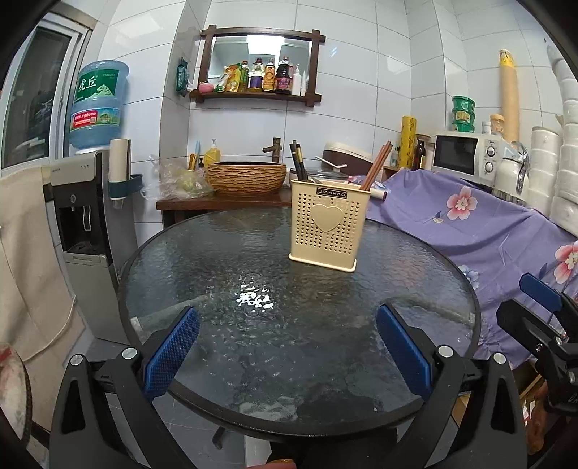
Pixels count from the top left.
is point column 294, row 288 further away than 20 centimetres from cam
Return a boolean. true
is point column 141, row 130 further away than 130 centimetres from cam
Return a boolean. false
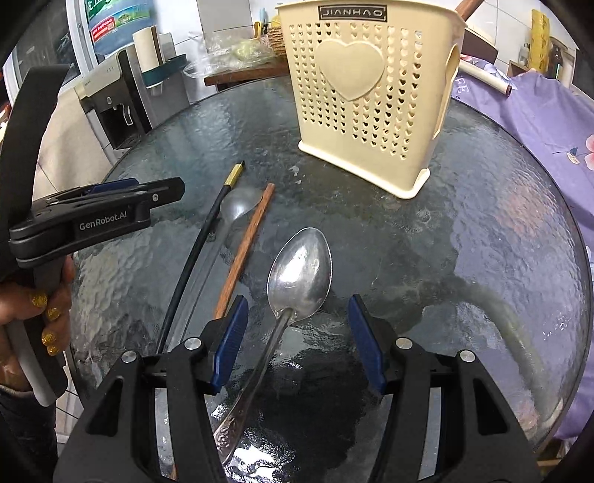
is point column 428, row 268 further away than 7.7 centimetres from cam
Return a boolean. true
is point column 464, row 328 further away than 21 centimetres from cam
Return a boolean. false
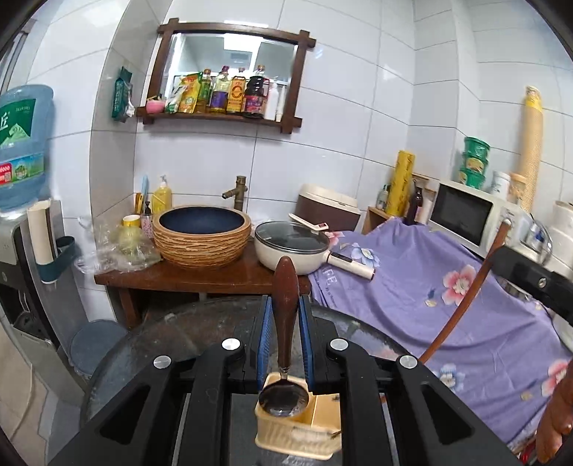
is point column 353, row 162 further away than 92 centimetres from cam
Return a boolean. true
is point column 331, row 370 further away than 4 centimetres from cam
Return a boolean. true
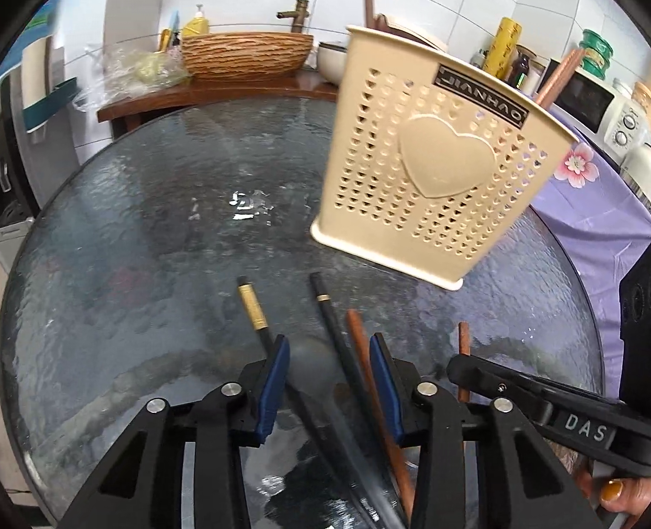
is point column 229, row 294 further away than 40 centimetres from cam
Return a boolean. false
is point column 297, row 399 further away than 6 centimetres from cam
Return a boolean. true
